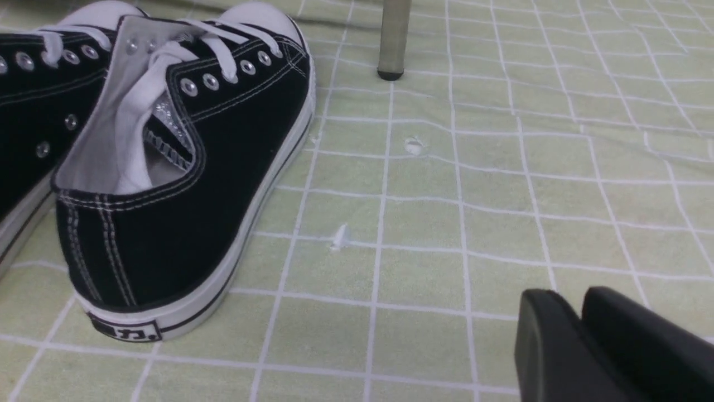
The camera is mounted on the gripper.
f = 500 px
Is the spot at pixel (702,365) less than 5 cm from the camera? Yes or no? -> No
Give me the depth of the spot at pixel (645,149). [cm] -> 36.3
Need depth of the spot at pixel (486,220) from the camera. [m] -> 0.303
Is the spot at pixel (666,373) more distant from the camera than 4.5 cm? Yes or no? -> Yes
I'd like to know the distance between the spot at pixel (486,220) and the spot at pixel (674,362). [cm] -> 21.8
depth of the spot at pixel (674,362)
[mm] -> 87
